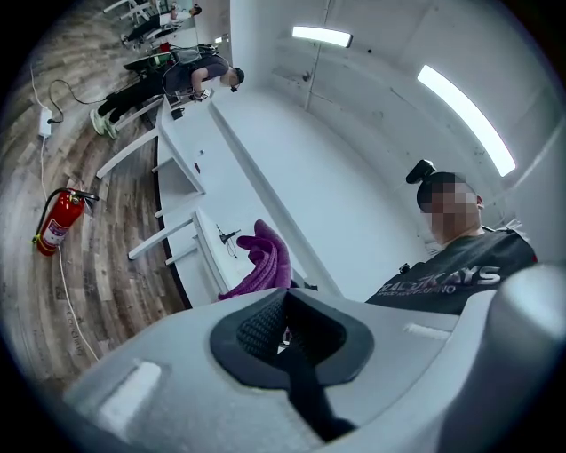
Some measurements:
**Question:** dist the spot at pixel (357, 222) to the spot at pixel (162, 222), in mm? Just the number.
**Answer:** 2406

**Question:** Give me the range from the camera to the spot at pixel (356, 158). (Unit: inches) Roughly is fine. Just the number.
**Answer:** 72

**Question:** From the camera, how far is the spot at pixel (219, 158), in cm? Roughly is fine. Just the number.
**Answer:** 177

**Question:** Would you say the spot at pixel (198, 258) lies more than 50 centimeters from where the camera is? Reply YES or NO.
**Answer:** YES

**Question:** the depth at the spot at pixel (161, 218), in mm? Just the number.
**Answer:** 1383

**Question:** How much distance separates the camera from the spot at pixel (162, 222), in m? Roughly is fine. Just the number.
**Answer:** 1.37

